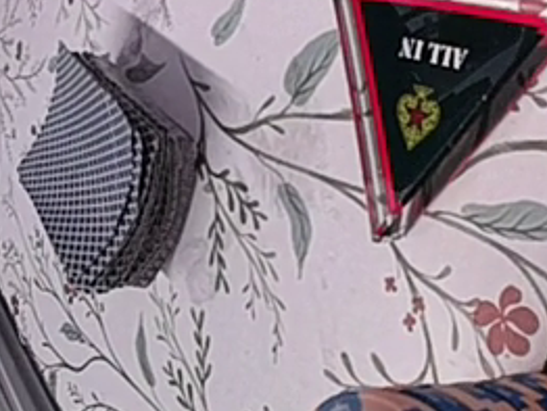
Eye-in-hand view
The z-distance from the camera to the point at (x=391, y=364) is 6.6 inches.
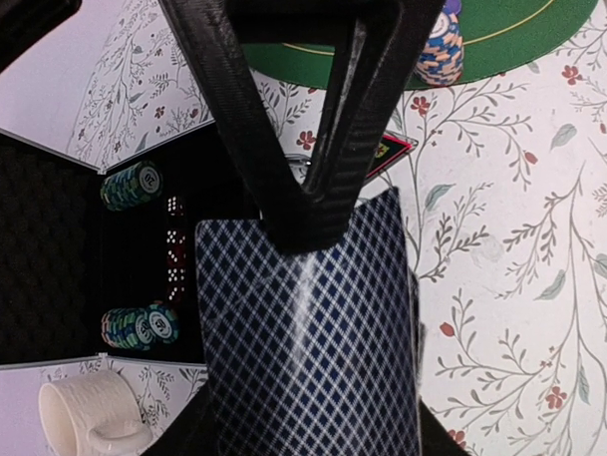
The z-distance from the camera to the point at (x=549, y=202) is 7.4 inches.
